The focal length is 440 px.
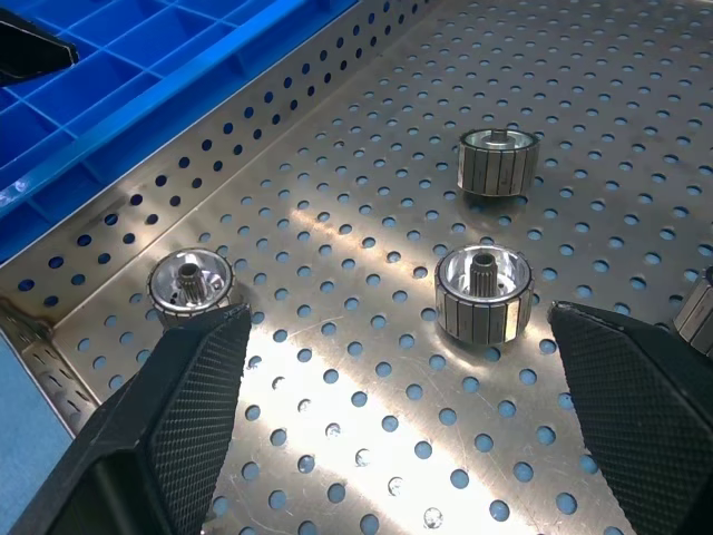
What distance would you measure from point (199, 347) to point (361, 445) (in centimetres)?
11.5

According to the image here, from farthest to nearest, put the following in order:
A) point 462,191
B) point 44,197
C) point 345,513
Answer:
point 462,191, point 44,197, point 345,513

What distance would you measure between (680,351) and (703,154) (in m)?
0.217

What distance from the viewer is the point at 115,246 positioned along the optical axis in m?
0.224

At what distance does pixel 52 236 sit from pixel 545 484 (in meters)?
0.227

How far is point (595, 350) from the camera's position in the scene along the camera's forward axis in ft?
0.275

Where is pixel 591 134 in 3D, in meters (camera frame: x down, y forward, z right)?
(-0.074, 0.247, 0.136)

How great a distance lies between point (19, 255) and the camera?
0.624 feet

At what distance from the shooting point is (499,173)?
0.207 metres

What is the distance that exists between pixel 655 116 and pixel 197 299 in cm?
26.5

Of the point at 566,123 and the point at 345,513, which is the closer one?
the point at 345,513

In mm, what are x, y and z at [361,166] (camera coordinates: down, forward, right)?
(-57, 256, 7)

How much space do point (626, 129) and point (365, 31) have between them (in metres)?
0.174

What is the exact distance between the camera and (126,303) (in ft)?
0.721

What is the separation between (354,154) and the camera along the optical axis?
0.264 meters

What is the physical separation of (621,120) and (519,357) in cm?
16.5

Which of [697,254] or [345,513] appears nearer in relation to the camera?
[345,513]

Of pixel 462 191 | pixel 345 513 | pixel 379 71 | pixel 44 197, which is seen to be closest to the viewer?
pixel 345 513

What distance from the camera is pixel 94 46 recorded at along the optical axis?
10.90 inches

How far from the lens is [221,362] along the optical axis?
81mm

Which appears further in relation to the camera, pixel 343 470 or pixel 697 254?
pixel 697 254

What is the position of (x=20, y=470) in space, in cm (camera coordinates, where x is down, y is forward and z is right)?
(7.3, 15.5, -11.7)

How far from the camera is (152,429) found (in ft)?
0.189
